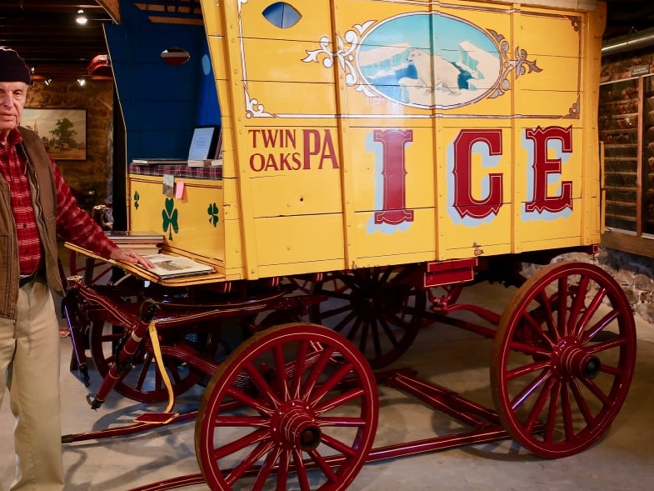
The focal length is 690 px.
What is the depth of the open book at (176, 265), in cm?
299.2
